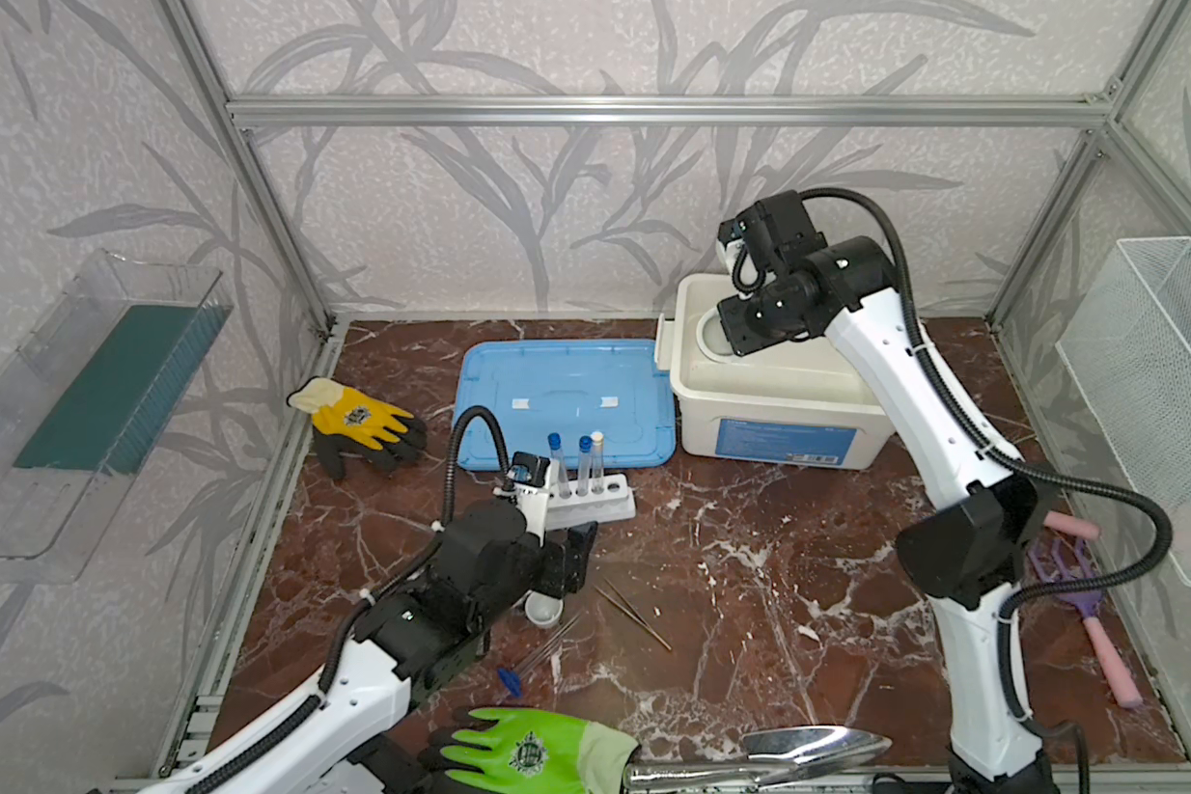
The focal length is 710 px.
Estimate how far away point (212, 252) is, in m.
0.99
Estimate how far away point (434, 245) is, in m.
1.18
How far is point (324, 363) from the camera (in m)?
1.22
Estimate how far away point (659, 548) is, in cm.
97.3
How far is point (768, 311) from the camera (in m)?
0.72
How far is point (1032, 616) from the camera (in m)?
0.91
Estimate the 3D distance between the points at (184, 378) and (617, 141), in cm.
64.0
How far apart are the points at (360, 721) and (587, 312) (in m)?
0.86
